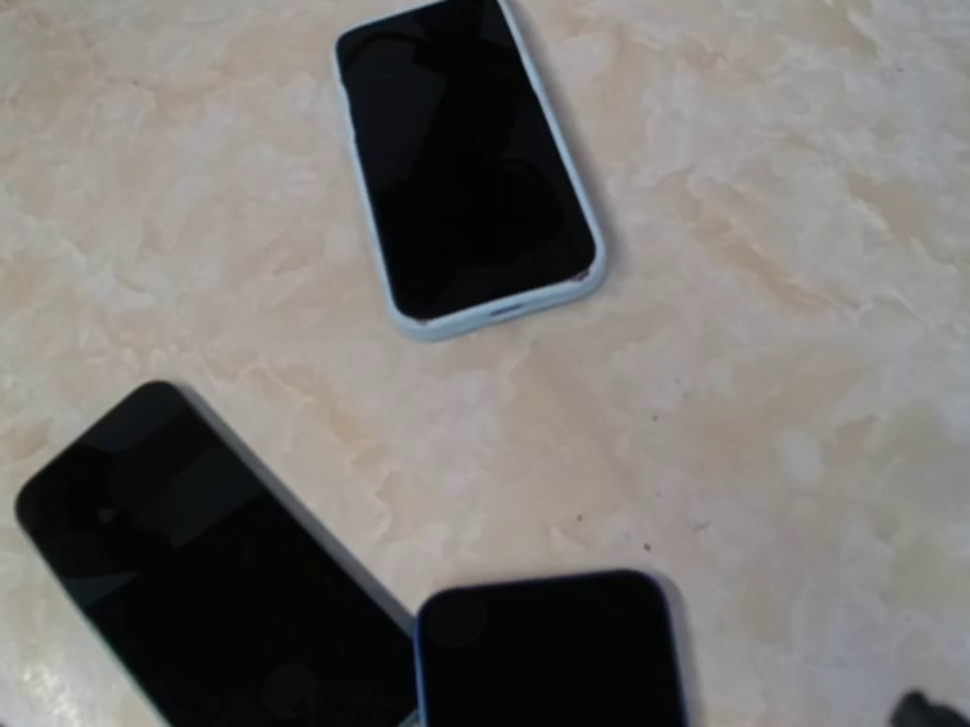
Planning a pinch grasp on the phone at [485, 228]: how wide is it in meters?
Roughly 0.074 m
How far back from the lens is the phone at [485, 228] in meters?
Roughly 0.329 m
